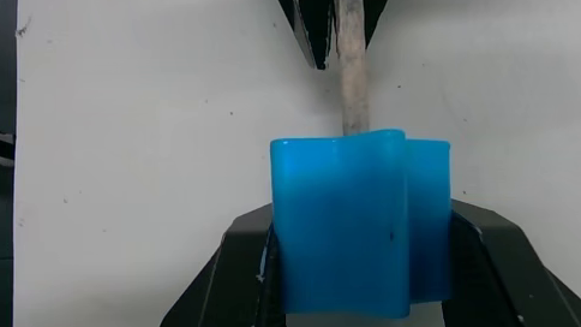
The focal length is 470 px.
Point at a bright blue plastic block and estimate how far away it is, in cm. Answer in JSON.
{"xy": [359, 201], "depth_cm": 7.5}
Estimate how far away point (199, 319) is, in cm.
6.3
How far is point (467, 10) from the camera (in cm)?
11.8
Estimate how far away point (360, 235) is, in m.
0.07
